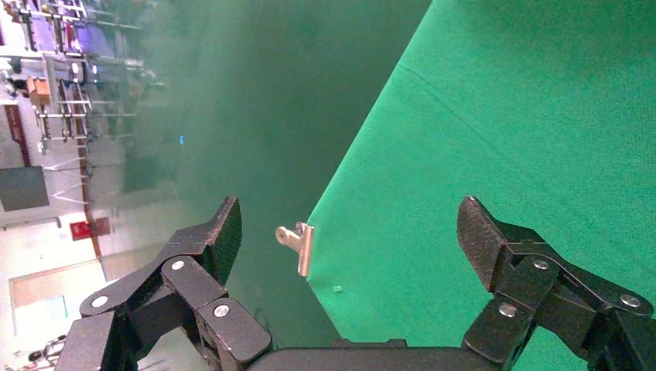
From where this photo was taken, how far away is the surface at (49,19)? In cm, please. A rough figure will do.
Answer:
279
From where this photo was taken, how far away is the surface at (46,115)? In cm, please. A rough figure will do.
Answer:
291
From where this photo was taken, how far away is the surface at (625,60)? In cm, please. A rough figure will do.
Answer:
18
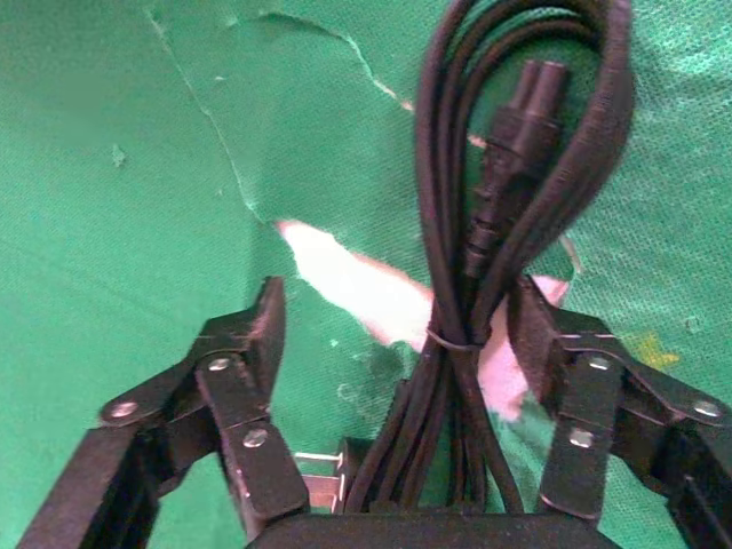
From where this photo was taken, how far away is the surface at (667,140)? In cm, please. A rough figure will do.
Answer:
14
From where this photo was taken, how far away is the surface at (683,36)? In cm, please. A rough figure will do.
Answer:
13
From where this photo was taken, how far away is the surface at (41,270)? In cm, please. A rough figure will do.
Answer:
25
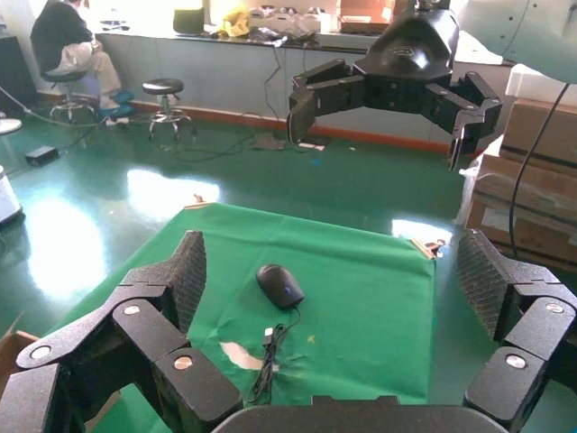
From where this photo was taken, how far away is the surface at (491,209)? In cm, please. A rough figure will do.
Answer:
167
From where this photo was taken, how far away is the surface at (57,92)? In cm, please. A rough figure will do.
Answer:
361
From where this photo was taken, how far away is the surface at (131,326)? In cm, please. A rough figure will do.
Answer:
10
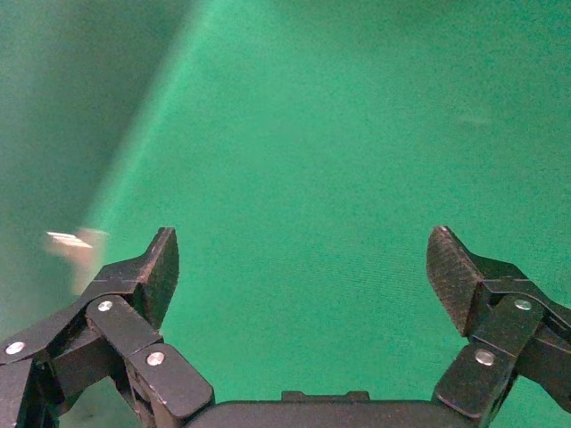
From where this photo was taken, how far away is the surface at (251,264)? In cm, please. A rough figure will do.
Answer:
25
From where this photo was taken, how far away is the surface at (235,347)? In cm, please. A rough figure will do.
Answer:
27
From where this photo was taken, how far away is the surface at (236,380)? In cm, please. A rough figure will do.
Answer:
27
